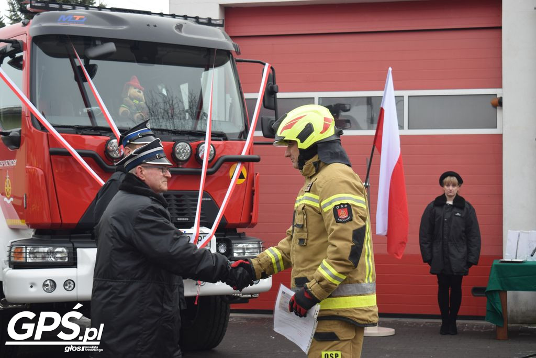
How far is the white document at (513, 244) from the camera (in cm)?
942.2
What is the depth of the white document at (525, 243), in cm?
939.1
